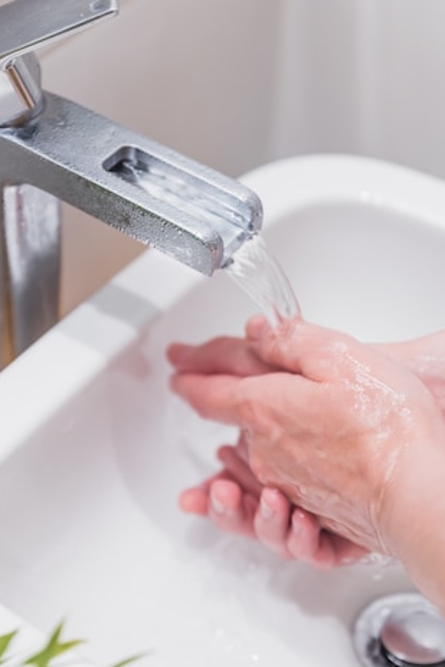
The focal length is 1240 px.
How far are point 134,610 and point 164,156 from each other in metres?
0.25

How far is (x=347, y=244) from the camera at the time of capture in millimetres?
826

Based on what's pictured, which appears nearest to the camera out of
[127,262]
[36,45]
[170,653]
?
[36,45]

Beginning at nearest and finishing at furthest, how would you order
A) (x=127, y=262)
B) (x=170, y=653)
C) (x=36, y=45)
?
(x=36, y=45) < (x=170, y=653) < (x=127, y=262)

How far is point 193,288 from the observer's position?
750 millimetres

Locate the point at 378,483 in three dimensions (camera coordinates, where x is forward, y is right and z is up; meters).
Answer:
(0.61, 0.08, -0.07)

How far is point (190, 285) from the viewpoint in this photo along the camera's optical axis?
2.44ft

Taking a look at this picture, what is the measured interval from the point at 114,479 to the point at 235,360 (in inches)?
3.9

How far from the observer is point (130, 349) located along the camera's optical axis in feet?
2.30

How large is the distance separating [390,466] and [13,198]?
0.76 ft

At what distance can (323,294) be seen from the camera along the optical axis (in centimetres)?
84

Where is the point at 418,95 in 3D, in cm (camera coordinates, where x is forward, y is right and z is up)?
(92, 14, 17)

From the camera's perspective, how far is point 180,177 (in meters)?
0.60

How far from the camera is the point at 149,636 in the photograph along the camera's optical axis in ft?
2.22

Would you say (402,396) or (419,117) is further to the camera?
(419,117)

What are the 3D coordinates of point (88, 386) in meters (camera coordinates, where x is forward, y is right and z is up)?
(0.67, -0.07, -0.03)

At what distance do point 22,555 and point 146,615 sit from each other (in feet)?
0.27

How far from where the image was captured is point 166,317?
0.73 metres

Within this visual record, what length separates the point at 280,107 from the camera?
100 cm

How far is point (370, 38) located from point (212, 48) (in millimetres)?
123

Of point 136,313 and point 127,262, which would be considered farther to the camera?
point 127,262

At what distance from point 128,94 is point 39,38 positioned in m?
0.26

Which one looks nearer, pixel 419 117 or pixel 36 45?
pixel 36 45
